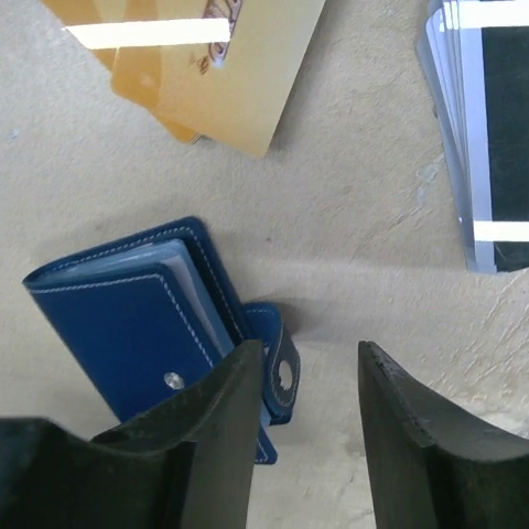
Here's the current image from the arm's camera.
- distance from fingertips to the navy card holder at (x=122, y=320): 3 in
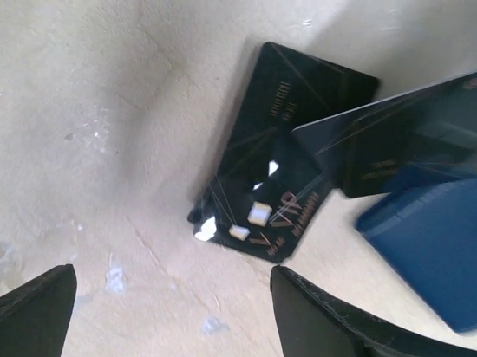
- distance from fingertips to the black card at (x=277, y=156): 3 in
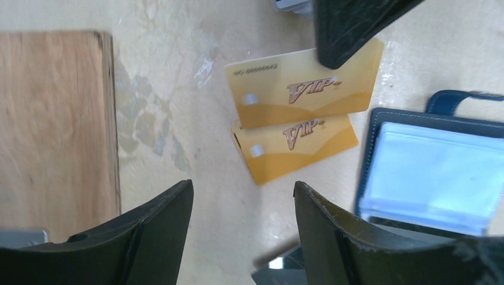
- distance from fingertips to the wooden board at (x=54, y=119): 7 in
